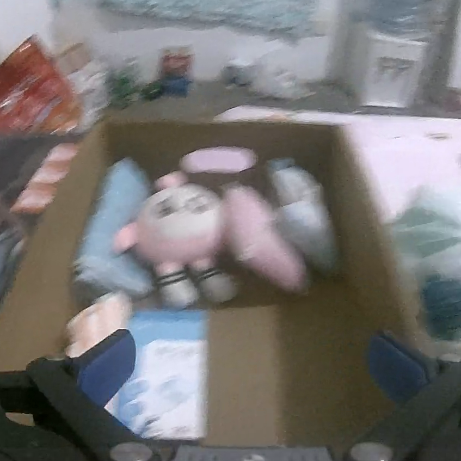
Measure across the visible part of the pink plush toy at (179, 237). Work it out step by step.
Real size: about 12.8 cm
Opposite edges: (146, 201), (233, 296)
Size in pixels = sqrt((233 - 146)^2 + (296 - 201)^2) = 129 px
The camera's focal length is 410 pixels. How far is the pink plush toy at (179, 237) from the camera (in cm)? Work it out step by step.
Distance from the camera = focal length * real size / size in pixels = 410 * 12.8 / 129 = 40.7 cm
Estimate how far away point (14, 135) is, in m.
0.726
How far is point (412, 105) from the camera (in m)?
1.819
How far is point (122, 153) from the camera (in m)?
0.455
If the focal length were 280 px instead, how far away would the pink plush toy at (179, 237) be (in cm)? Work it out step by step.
Distance from the camera = focal length * real size / size in pixels = 280 * 12.8 / 129 = 27.8 cm
